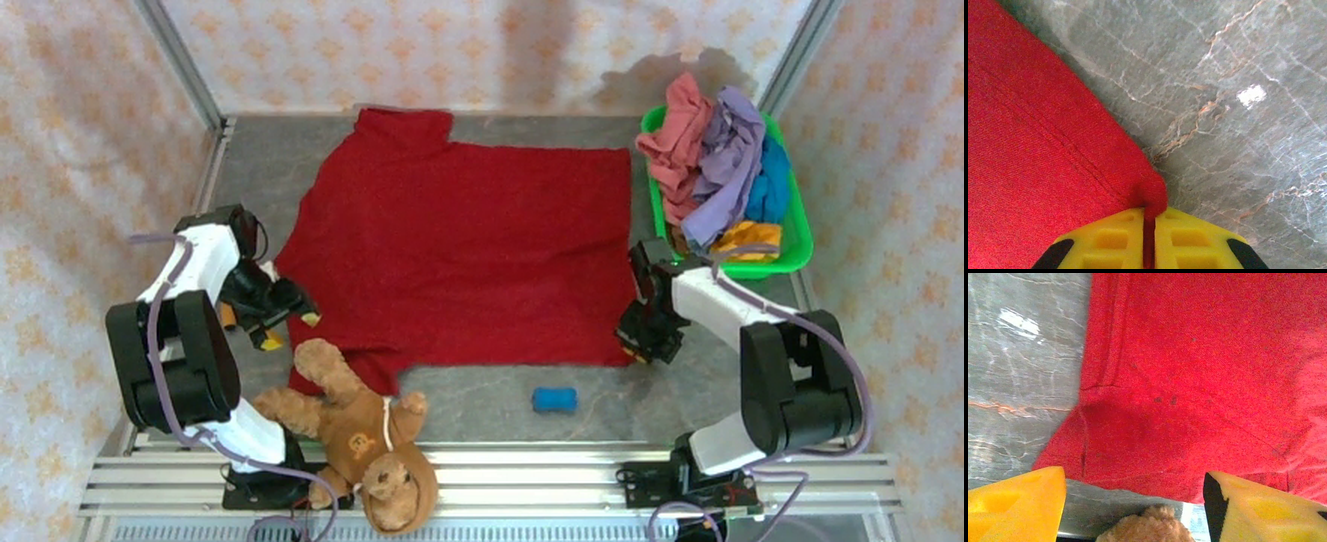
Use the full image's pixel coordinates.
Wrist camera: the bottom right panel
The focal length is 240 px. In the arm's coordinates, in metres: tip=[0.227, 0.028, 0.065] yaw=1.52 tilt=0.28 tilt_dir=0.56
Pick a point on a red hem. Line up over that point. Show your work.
Red hem: pixel (1122, 462)
Spot straight below the gripper: (1118, 397)
Gap right in the image ≈ -0.002 m
Gap up in the image ≈ -0.044 m
Image right, in the arm's axes = (cos(yaw), sin(yaw)) = (cos(1.52), sin(1.52)) = (0.051, 0.999)
Image up, in the arm's axes = (-sin(yaw), cos(yaw)) = (-0.999, 0.051)
Move = gap right × image right + gap up × image up = -0.002 × (0.051, 0.999) + (-0.044) × (-0.999, 0.051) = (0.044, -0.004) m
New position = tip + move = (0.227, 0.028) + (0.044, -0.004) = (0.271, 0.024) m
Length of the move = √(0.044² + (-0.004)²) = 0.044 m
Lined up before moving (within 0.02 m)? 0.044 ≥ 0.02, so no
